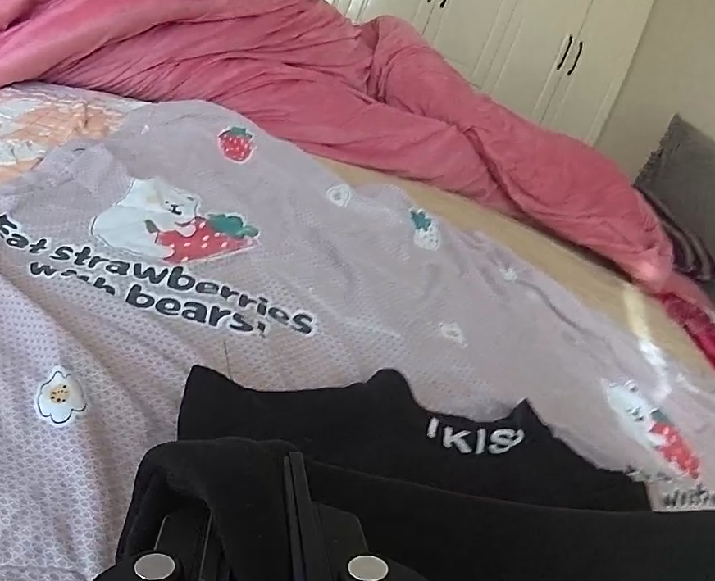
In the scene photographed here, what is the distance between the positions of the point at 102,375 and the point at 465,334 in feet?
1.15

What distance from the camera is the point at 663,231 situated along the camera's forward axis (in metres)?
1.40

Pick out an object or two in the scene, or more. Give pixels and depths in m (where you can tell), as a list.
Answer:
- waistband (472, 438): 0.350 m
- pink duvet (259, 41): 0.880 m
- black garment (546, 533)

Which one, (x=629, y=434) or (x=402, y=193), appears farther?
(x=402, y=193)

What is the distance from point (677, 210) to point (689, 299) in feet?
2.03

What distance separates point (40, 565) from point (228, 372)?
0.571 ft

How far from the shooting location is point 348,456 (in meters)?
0.29

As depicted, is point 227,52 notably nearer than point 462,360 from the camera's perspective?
No

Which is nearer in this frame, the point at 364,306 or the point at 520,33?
the point at 364,306

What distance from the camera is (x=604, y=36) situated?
2.37 meters

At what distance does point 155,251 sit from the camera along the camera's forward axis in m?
0.38

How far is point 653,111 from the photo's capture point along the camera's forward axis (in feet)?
8.57

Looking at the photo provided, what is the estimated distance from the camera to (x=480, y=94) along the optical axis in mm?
1154

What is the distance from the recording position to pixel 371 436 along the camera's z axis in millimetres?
309

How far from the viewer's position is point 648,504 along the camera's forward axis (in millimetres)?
371

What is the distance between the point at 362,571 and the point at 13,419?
21.5 centimetres

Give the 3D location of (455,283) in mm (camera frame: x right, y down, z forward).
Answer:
(116, -10, 588)

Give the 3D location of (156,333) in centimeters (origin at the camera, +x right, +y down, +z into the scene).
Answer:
(-12.8, 2.6, 30.5)
